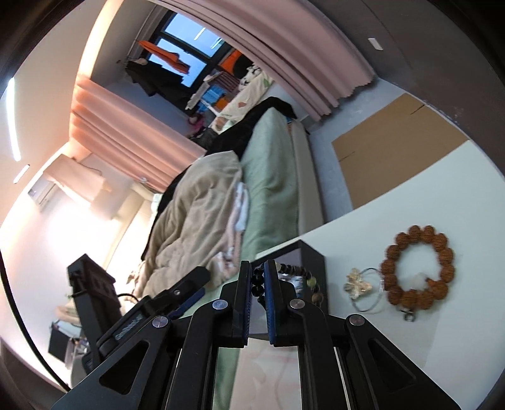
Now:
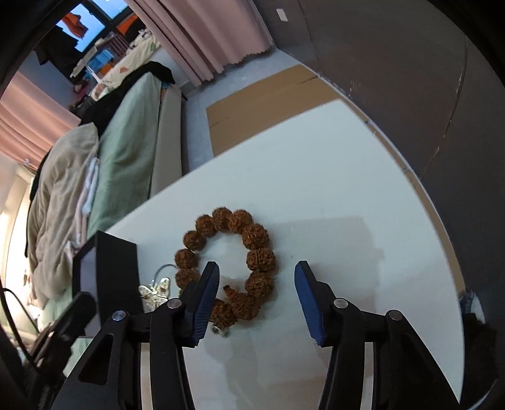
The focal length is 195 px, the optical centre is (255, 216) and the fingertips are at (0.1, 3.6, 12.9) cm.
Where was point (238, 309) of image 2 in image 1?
[439, 290]
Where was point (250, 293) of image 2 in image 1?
[443, 279]
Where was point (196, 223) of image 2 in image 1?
[397, 238]
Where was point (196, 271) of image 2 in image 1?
[396, 274]
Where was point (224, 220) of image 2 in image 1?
[420, 234]
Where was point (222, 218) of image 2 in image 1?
[418, 232]
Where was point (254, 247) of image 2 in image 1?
[442, 248]
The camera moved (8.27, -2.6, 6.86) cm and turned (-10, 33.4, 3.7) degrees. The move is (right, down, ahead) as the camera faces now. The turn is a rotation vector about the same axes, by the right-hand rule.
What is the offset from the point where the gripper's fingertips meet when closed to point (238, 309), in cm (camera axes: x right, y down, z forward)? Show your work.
Match in image 1: (439, 290)
Lens distortion: too large to triangulate
Estimated depth ≈ 11.2 cm
Right of the camera ≈ -1.0 cm
Down from the camera ≈ 5.8 cm
Offset = (right, down, depth) − fingertips = (-1.0, 5.8, 11.2) − (0.1, 3.6, 12.9) = (-1.1, 2.2, -1.7) cm
Would the fingertips close on that exact spot? maybe
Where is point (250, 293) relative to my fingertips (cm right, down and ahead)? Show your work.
Match in image 1: (443, 279)
Lens distortion: too large to triangulate
Estimated depth ≈ 11.5 cm
Right of the camera ≈ -0.3 cm
Down from the camera ≈ 4.8 cm
Offset = (right, down, depth) − fingertips = (-0.3, 4.8, 11.5) − (0.1, 3.6, 12.9) = (-0.4, 1.2, -1.4) cm
Would the fingertips close on that exact spot? yes
